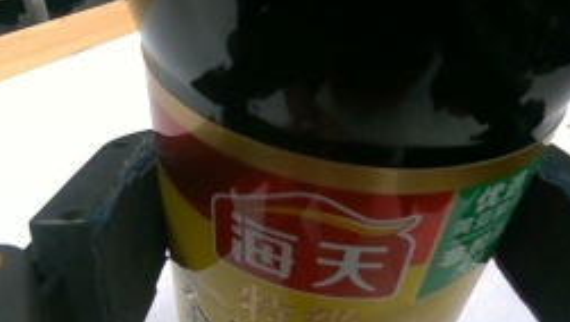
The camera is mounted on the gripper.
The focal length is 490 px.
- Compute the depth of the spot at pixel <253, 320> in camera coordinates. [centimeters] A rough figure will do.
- 8 centimetres
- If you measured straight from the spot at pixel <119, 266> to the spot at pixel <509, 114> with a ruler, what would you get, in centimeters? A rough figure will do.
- 6 centimetres
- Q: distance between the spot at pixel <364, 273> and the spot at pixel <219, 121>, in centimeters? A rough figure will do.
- 3 centimetres
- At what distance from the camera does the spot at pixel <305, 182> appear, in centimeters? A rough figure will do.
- 7 centimetres
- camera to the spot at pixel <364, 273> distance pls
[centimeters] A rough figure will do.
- 8 centimetres
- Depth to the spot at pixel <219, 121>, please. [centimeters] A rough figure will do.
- 7 centimetres
